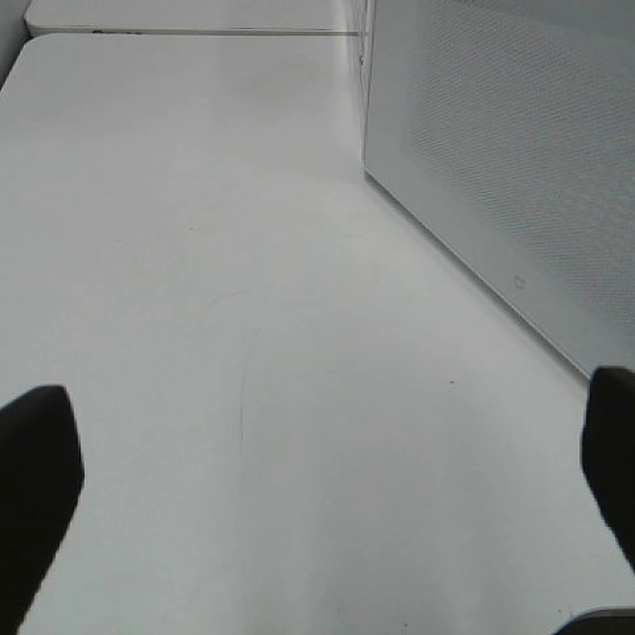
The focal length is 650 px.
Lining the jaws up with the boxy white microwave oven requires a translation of 12.8 centimetres to the right and 2.3 centimetres up.
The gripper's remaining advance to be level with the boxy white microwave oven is 24.9 centimetres.
